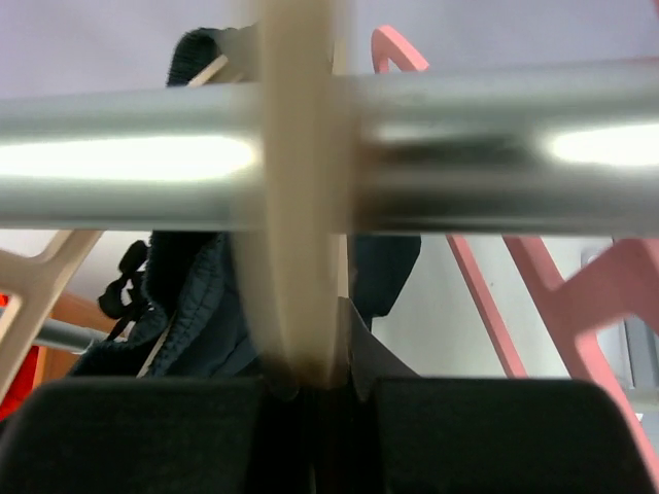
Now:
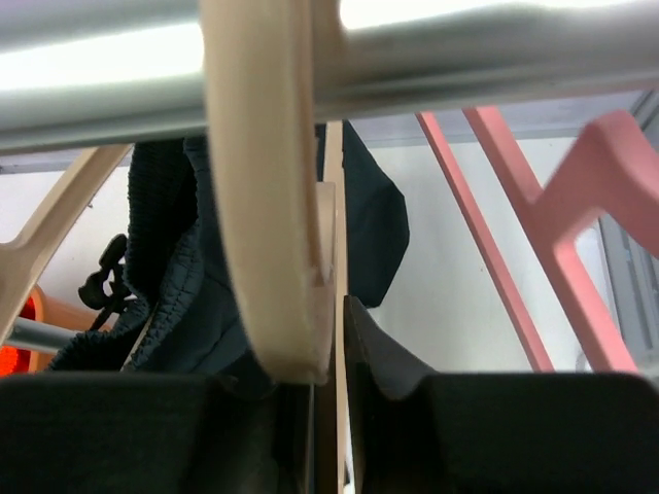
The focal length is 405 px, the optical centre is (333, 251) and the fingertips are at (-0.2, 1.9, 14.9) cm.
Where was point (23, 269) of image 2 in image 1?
[47, 281]
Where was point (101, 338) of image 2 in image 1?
[118, 348]
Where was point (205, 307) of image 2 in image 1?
[220, 320]
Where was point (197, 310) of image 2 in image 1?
[213, 324]
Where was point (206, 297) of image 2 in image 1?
[222, 312]
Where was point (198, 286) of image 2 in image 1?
[217, 302]
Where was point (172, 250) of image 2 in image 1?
[191, 262]
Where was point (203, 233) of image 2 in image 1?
[224, 248]
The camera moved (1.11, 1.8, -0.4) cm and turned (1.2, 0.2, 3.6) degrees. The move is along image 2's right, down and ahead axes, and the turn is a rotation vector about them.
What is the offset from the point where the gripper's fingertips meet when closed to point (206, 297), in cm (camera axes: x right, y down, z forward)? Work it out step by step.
In image 1: (222, 312)
Lens distortion: small
Corrected for the turn = (222, 312) rotated by (-1.2, -0.2, -3.6) degrees = (224, 328)
Parallax in y = 328 - 297 = 31 px
Pixels from centre = 328 - 251 = 77 px
Depth = (focal length * move down - pixels from centre * move ahead) / parallax = (405 * 1.8 - 77 * (-0.4)) / 31 = (729 - (-30.8)) / 31 = 759.8 / 31 = 24.5 cm
Right of the camera = (x - centre x) * depth / focal length = (206 - 333) * 24.5 / 405 = -7.7 cm
Down from the camera = (y - centre y) * depth / focal length = (297 - 251) * 24.5 / 405 = 2.8 cm
From the fingertips = (right, down, depth) - fingertips = (-7.7, 2.8, 24.5) - (-0.2, 1.9, 14.9) = (-7.5, 0.9, 9.6) cm
Between the fingers? no
